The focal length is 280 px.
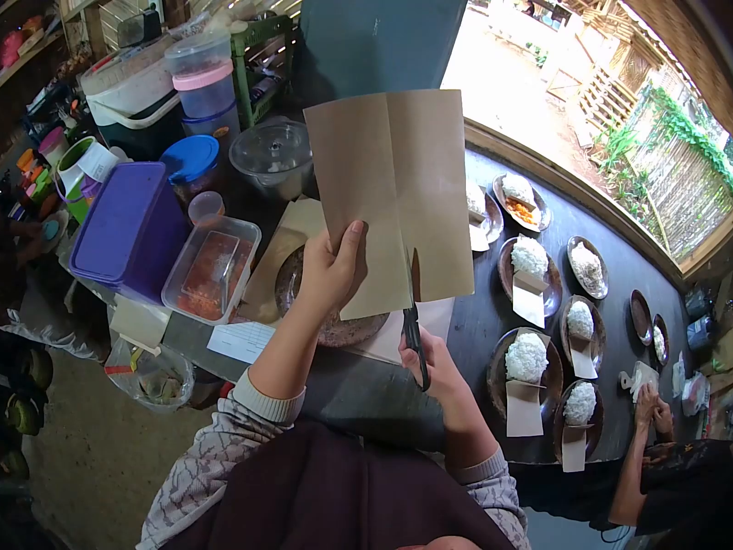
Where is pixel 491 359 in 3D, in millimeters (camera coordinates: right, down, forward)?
(216, 145, 435)

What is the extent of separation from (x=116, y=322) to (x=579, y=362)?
92.0cm

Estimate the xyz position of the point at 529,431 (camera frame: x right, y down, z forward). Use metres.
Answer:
(0.287, 0.271, 0.373)

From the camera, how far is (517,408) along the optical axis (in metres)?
0.400

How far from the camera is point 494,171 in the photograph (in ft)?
2.277

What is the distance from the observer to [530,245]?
533mm

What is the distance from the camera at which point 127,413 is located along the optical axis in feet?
2.736

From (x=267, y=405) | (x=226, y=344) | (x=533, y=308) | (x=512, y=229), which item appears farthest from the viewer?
(x=512, y=229)

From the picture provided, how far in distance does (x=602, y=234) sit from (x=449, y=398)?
2.665 feet

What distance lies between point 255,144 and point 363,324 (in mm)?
390

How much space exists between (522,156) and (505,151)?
0.055m

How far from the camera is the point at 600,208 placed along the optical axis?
709mm

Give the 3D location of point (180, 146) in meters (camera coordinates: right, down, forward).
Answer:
(-0.380, -0.265, 0.442)

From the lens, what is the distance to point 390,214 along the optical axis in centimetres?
31.3

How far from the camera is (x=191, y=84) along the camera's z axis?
36.5 cm

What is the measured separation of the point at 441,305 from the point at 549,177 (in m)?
0.608

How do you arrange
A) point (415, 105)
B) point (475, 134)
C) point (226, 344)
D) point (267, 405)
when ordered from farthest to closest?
1. point (475, 134)
2. point (226, 344)
3. point (267, 405)
4. point (415, 105)

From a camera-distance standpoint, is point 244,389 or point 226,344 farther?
point 226,344

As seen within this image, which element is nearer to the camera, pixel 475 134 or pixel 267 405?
pixel 267 405

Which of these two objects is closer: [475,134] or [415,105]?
[415,105]

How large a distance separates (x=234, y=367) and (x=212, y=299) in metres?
0.113

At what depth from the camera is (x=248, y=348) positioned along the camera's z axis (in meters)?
0.405

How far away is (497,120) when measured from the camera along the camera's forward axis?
7.321 feet
